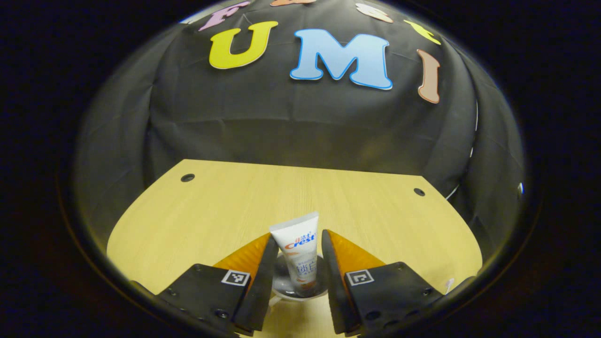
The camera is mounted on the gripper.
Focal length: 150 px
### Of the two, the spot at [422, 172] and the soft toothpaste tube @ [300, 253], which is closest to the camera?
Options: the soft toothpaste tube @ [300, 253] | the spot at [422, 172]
the soft toothpaste tube @ [300, 253]

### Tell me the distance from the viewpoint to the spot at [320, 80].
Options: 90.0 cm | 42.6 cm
42.6 cm

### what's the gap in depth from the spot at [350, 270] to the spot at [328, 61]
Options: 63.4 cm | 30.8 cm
30.8 cm

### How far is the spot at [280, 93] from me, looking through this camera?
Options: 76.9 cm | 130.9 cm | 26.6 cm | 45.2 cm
45.2 cm

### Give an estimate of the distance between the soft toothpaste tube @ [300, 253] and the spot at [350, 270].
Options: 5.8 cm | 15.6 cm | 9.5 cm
5.8 cm

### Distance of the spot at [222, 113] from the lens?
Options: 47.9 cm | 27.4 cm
47.9 cm

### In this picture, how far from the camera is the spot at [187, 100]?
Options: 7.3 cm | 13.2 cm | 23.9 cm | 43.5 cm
43.5 cm

